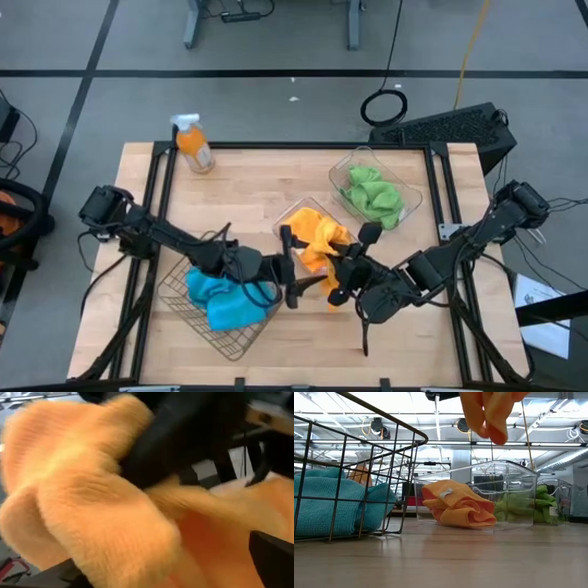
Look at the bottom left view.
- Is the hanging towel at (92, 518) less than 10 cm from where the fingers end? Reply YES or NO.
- YES
